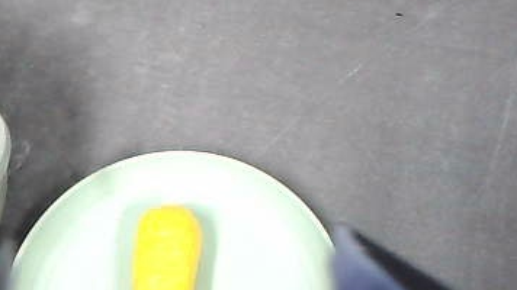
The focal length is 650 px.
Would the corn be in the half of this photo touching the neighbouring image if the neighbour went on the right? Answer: no
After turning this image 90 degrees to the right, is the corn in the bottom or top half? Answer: top
